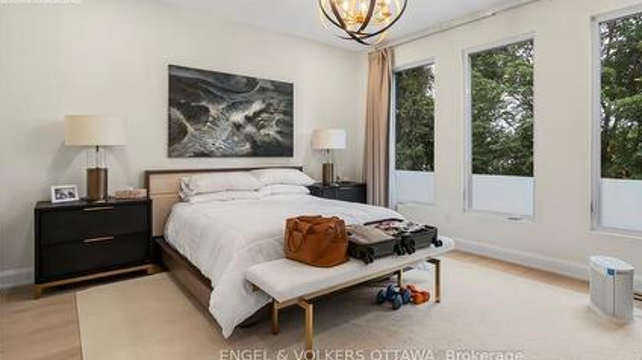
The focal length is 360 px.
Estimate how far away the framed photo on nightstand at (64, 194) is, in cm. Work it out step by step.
Edges: (50, 194), (78, 192)
Real size ≈ 24.8 cm
Apparent size = √((78 - 50)² + (194 - 192)²) = 28 px
Depth = focal length · real size / apparent size = 360 · 24.8 / 28 = 318.9 cm
